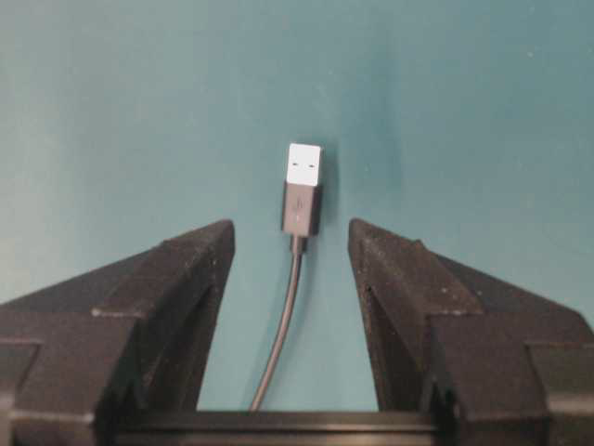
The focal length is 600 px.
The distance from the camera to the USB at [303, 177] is 0.209 m.
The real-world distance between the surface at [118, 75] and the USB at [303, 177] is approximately 0.078 m.
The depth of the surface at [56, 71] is 0.222 m.
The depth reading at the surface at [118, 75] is 0.219 m.
